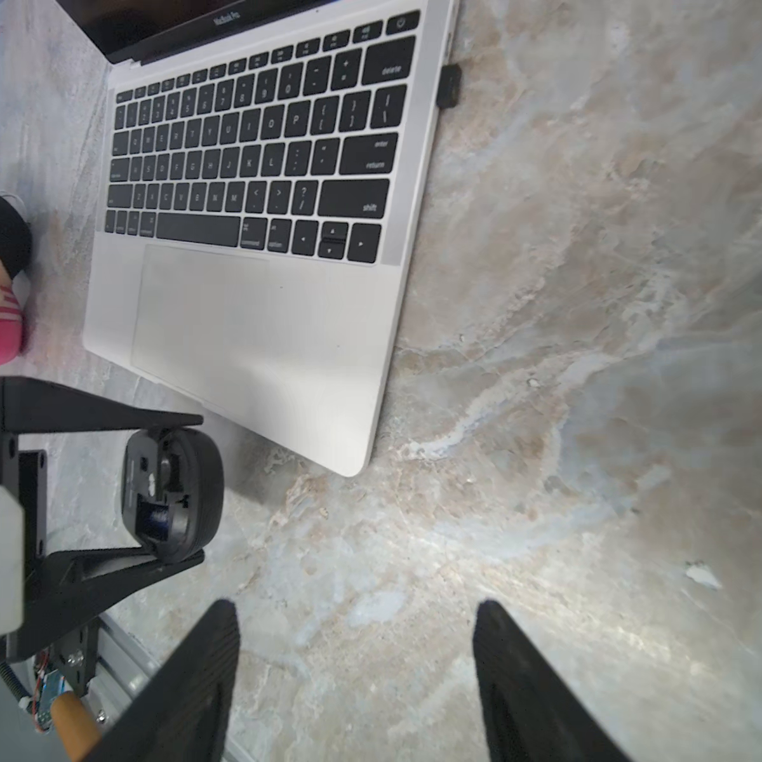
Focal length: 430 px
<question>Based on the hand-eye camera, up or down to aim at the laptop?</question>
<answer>up</answer>
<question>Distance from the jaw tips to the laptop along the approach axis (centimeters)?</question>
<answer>21.6 centimetres</answer>
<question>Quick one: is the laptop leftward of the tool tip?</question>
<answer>yes</answer>
